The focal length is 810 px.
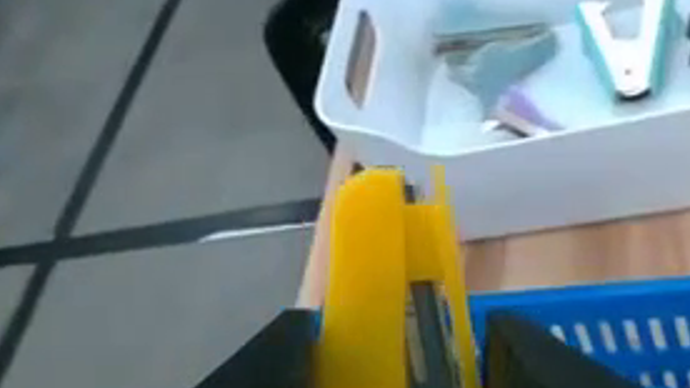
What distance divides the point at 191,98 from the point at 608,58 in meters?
1.954

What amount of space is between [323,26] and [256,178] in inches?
55.90

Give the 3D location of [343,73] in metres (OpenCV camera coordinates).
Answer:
(-0.001, -0.049, 0.331)

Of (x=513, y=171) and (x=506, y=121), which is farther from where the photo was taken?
(x=506, y=121)

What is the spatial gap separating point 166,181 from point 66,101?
739 millimetres

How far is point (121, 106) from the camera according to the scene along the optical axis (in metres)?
2.364

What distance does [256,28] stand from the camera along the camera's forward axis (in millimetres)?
2311

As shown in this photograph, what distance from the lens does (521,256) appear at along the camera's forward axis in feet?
1.064

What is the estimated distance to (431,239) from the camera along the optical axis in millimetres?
106

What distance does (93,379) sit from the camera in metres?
1.652

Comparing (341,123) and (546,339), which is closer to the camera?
(546,339)

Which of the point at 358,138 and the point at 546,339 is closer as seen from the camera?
the point at 546,339

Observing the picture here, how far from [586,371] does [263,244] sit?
1.625 m

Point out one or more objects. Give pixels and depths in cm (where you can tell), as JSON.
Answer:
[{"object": "yellow stapler", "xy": [383, 326], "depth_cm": 10.3}, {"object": "blue basket", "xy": [663, 381]}]

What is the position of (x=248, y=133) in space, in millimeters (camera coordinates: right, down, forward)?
(-237, -147, 1985)

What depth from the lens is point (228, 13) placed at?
244.9cm

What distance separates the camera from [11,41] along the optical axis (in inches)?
121.21

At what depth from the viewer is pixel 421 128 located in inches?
15.26
